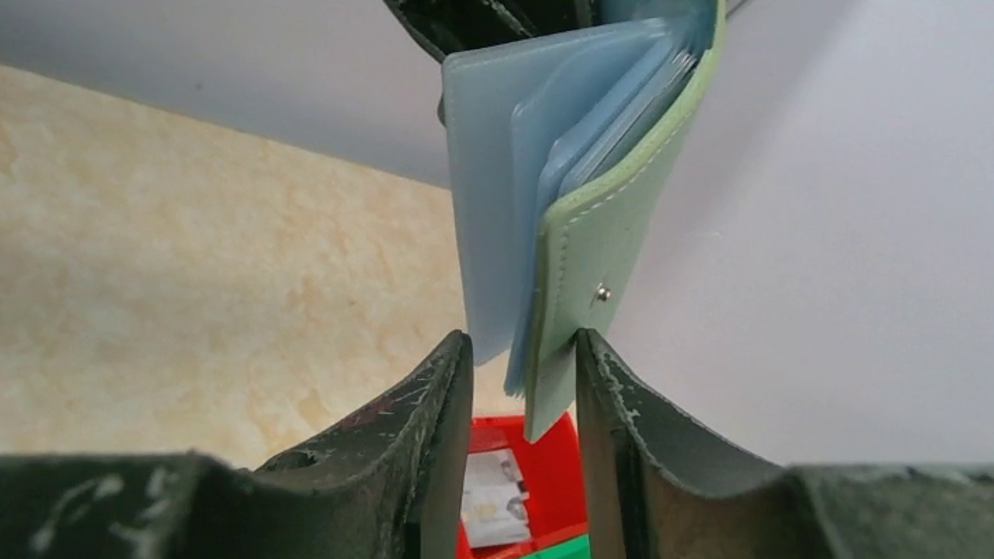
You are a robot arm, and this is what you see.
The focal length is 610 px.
Question: Distance from the end of the fingers to the card holder near (x=617, y=233), please. [centimeters]
Answer: around 3.5 centimeters

